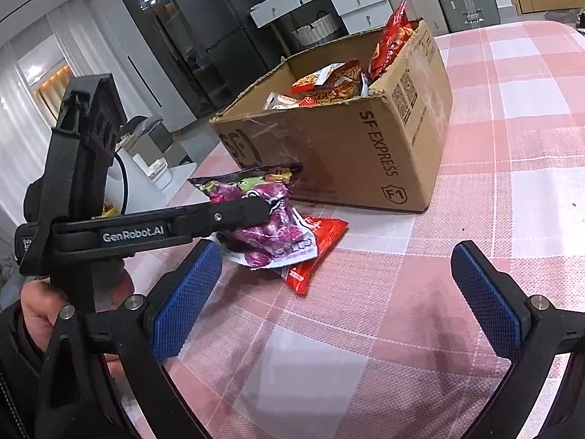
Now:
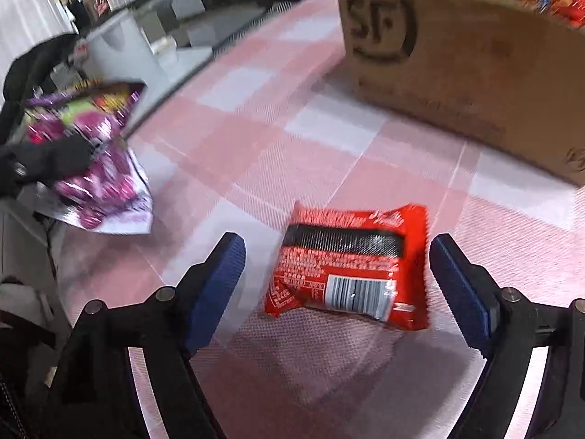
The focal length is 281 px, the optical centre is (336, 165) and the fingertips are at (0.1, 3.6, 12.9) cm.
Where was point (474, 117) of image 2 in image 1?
[313, 189]
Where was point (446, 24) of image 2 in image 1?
[261, 137]
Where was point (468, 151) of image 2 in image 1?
[325, 214]
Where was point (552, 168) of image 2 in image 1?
[386, 206]
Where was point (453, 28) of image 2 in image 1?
[266, 138]
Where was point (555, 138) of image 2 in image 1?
[365, 185]
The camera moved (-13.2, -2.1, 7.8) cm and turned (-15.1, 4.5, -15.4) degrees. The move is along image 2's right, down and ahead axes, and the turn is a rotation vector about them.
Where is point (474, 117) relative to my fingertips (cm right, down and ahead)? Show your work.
Match in image 1: (313, 189)
Lens distortion: too large to triangulate
Depth ≈ 17.6 cm
Right of the camera ≈ 9.6 cm
Down from the camera ≈ -3.3 cm
Offset = (right, down, depth) - fingertips = (9.6, -3.3, 17.6) - (0.1, 3.6, 12.9) = (9.5, -6.9, 4.7) cm
Between the fingers? no
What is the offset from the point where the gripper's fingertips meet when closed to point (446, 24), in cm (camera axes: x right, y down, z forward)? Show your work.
Match in image 1: (261, 137)
Lens distortion: too large to triangulate
Depth ≈ 14.2 cm
Right of the camera ≈ 6.5 cm
Down from the camera ≈ -8.3 cm
Offset = (right, down, depth) - fingertips = (6.5, -8.3, 14.2) - (0.1, 3.6, 12.9) = (6.4, -11.9, 1.3) cm
Between the fingers? no
